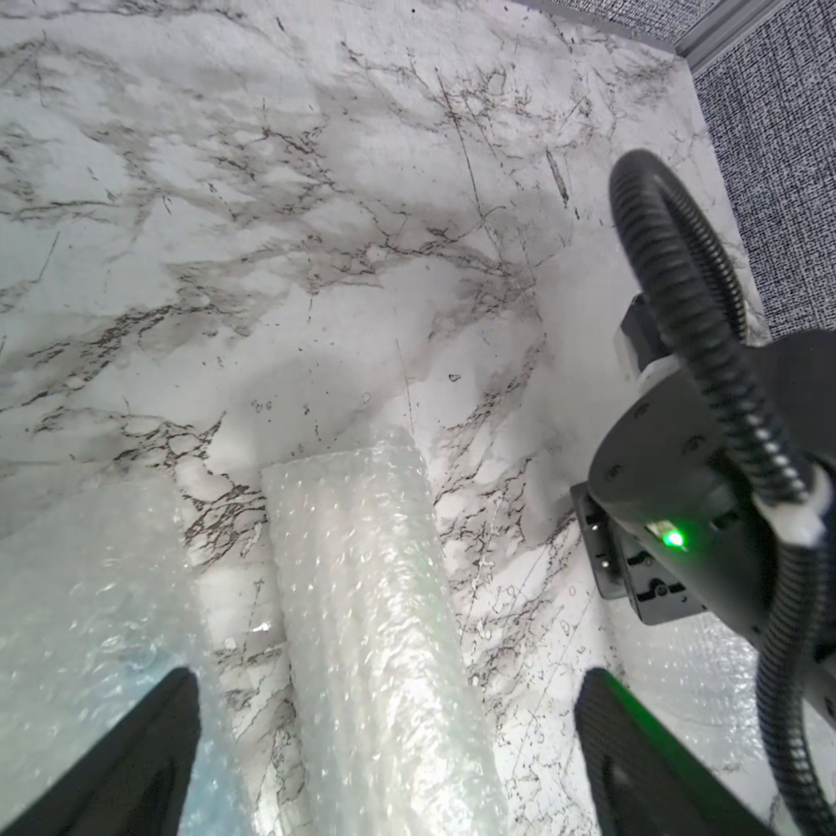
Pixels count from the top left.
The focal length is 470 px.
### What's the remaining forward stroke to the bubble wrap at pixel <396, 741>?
37 mm

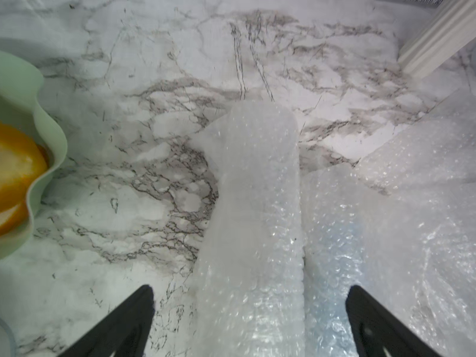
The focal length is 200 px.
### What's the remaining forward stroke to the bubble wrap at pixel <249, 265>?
44 mm

